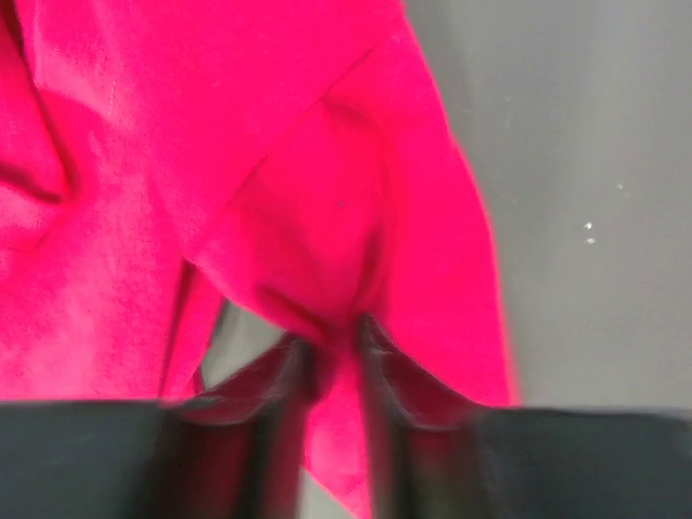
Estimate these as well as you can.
1. How much distance separates the camera from the spot at (656,56)?
A: 0.020 m B: 0.124 m C: 0.068 m D: 0.037 m
B
2. How distant is the spot at (507,202) from the spot at (558,269)?
A: 0.062 m B: 0.030 m
B
3. Between the spot at (628,62) and the spot at (656,56), how far is it?
0.008 m
4. Along the viewing direction, how far away is the spot at (372,234)?
A: 0.062 m B: 0.030 m C: 0.130 m
C
5. Give me the range from the camera to the spot at (317,91).
A: 0.021 m B: 0.068 m C: 0.037 m D: 0.123 m
D
6. I'd like the distance from the camera to the spot at (628,62).
A: 0.079 m B: 0.125 m C: 0.311 m D: 0.197 m
B
7. What's the depth of the spot at (295,154) in this frame?
A: 0.127 m B: 0.268 m C: 0.563 m
A
